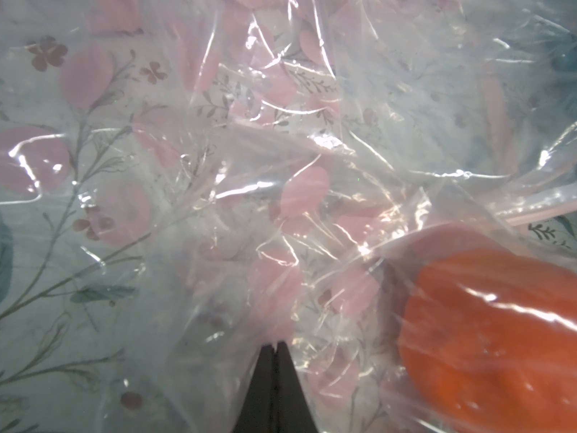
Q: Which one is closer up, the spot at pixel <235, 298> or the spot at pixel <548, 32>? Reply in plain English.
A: The spot at pixel <235, 298> is closest.
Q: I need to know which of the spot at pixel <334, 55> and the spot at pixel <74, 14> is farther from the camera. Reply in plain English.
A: The farther one is the spot at pixel <334, 55>.
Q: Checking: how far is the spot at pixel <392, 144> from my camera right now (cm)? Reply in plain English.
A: Somewhere near 16.1 centimeters.
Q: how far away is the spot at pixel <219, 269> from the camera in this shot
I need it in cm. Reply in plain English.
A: Estimated at 11.0 centimeters.
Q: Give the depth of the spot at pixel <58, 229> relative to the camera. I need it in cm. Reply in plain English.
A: I'd estimate 9.3 centimeters.
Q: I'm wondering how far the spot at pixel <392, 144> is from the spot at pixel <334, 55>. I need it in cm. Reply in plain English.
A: Roughly 6.6 centimeters in a straight line.
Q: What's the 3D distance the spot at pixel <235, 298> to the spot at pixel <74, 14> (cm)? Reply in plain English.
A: ~15.1 centimeters
